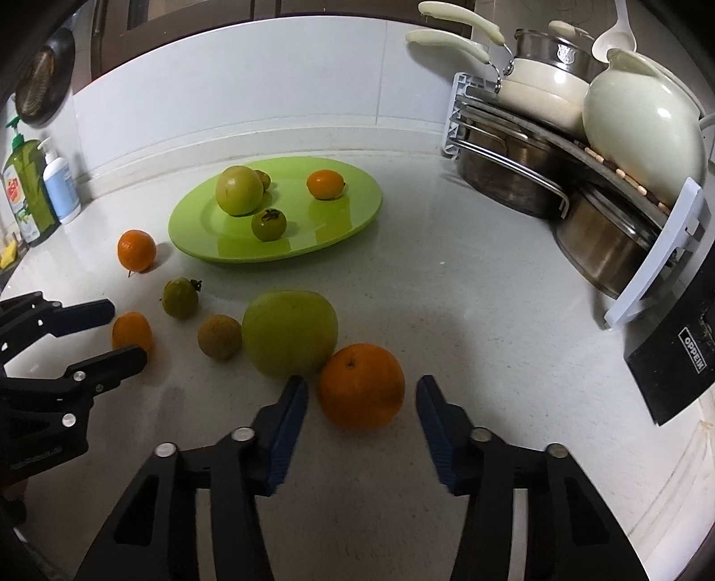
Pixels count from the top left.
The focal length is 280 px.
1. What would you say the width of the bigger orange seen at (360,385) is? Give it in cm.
Looks like 4.0cm.
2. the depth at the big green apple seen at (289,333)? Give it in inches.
4.7in.
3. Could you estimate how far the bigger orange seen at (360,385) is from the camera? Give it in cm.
11.2cm from the camera.
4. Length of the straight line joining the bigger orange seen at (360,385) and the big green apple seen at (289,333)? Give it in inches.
About 1.5in, straight-line.
